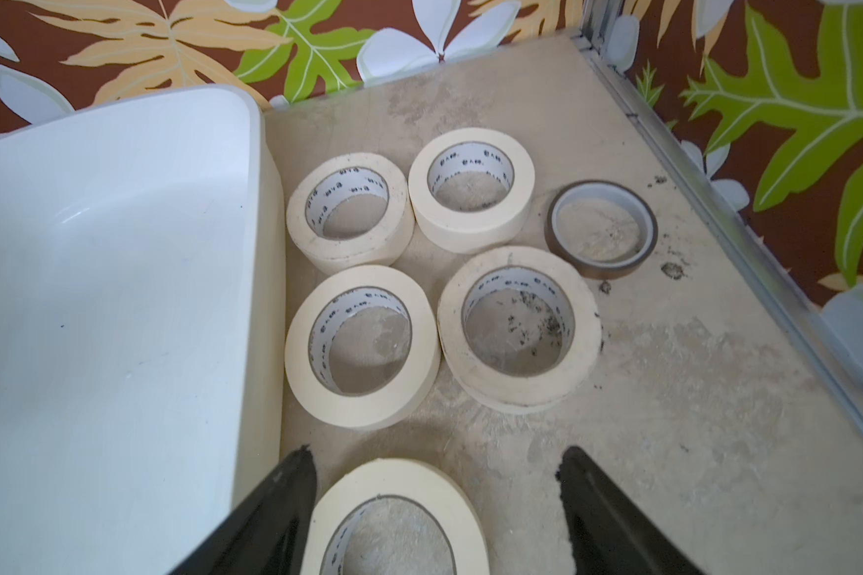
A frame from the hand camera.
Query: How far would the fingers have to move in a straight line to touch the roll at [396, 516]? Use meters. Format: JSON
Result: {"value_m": 0.174}
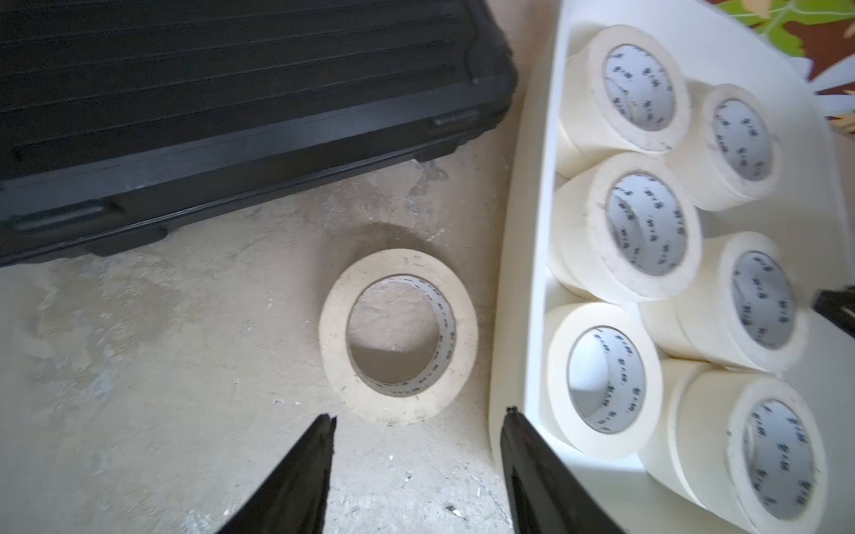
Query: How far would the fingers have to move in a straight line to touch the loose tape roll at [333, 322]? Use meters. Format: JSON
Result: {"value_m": 0.124}
